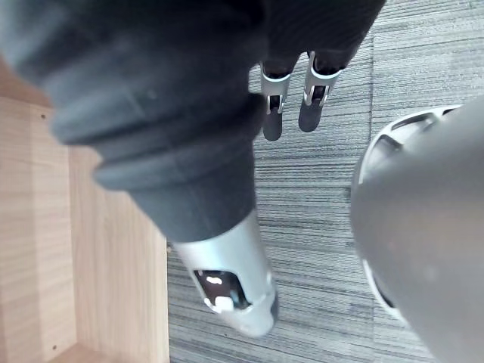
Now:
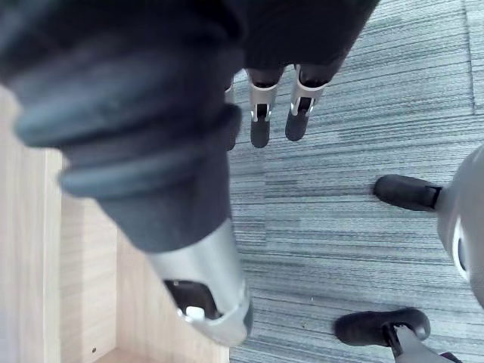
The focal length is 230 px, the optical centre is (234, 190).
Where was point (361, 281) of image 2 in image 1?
hidden
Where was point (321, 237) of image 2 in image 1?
hidden
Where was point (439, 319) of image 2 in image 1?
[329, 338]
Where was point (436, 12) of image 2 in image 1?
hidden
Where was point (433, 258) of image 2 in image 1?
[326, 286]
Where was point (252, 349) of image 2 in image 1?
[187, 350]
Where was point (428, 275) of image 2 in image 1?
[322, 300]
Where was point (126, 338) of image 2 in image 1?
[84, 336]
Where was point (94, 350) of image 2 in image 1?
[54, 347]
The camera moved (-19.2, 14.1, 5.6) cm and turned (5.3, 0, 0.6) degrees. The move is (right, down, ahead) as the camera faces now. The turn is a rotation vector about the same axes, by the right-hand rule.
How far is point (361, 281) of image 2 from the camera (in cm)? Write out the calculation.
In image 1: hidden, so can't triangulate
Depth ≈ 53.3 cm
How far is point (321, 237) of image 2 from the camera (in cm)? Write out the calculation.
In image 1: hidden, so can't triangulate
Depth ≈ 56.9 cm
